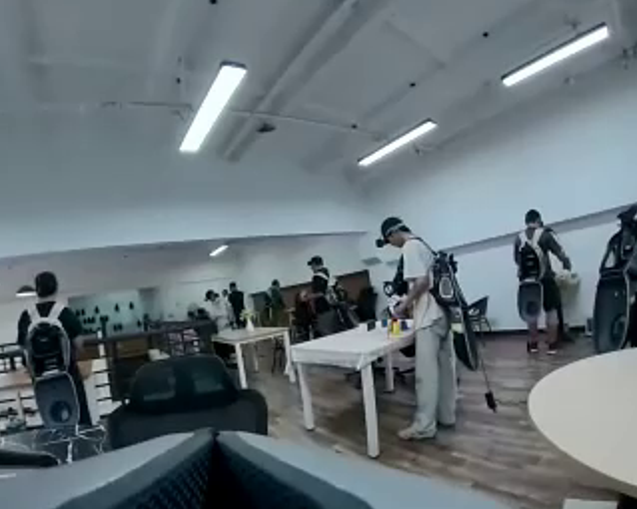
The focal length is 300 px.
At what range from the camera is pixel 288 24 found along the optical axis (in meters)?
3.086

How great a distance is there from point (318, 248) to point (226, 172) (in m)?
2.991

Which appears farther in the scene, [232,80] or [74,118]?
[74,118]

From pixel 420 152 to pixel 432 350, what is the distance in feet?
15.819

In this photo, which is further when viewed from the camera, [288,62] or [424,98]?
[424,98]

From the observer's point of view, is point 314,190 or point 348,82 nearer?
point 348,82

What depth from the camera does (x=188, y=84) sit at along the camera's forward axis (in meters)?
3.464

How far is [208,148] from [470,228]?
197.13 inches

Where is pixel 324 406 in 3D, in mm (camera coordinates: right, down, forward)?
(158, 1856, 3536)

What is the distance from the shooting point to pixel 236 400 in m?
0.990

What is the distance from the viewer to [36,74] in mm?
2190

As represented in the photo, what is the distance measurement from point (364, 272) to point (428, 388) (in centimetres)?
514.6

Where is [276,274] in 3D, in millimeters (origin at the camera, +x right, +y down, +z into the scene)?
(-975, 474, 7138)

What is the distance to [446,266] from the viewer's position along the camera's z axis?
106.16 inches

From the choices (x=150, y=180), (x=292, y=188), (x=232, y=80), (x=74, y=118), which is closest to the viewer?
(x=232, y=80)

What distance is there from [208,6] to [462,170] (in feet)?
16.596

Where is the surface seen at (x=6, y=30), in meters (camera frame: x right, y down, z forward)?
(-2.786, -2.446, 1.533)

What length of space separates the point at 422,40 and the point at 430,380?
4.008 meters

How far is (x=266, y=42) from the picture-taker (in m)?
3.260

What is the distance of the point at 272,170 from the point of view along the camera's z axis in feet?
19.192

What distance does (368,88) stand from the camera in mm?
4547

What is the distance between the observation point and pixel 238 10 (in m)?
2.709

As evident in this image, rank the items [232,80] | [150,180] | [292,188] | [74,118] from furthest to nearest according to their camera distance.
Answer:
1. [292,188]
2. [150,180]
3. [74,118]
4. [232,80]
